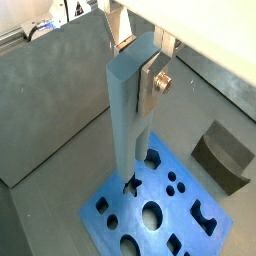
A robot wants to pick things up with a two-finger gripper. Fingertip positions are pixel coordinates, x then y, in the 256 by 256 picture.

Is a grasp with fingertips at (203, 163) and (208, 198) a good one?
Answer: No

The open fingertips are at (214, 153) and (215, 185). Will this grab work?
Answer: Yes

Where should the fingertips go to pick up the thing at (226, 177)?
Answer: [[232, 167], [241, 202]]

